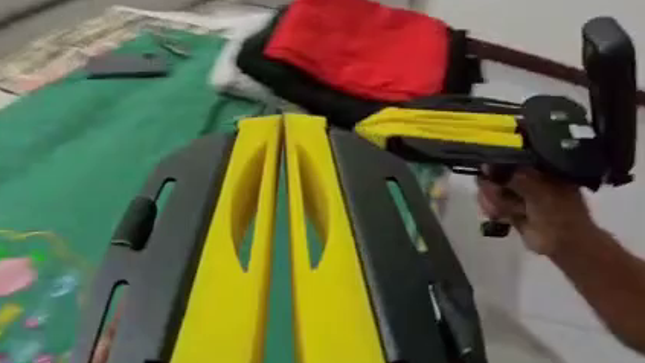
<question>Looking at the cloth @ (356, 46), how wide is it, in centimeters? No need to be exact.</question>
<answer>about 30 centimeters</answer>
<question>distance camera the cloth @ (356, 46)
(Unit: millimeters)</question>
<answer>about 727 millimeters</answer>
